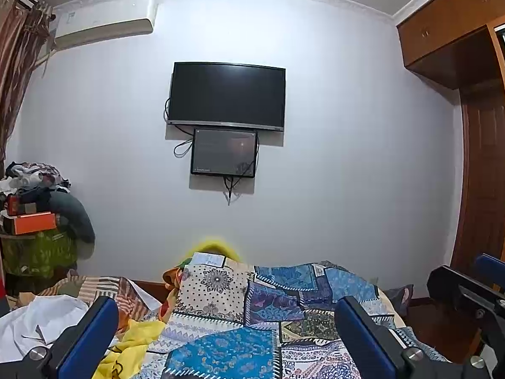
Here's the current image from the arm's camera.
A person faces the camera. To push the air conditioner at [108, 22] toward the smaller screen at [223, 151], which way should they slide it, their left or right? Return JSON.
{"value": "left"}
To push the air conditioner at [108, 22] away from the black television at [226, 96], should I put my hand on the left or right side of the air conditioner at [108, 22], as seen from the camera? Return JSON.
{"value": "right"}
